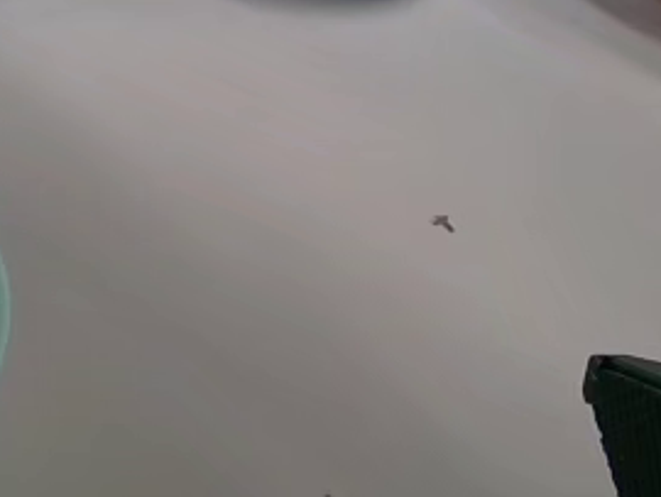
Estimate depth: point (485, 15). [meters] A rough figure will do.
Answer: about 0.49 meters
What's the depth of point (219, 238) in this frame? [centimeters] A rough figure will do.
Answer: about 32 centimeters
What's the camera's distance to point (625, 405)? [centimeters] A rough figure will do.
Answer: about 10 centimeters
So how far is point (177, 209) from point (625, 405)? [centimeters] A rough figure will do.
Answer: about 24 centimeters
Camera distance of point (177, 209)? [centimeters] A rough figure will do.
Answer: about 33 centimeters
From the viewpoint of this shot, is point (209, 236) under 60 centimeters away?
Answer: yes
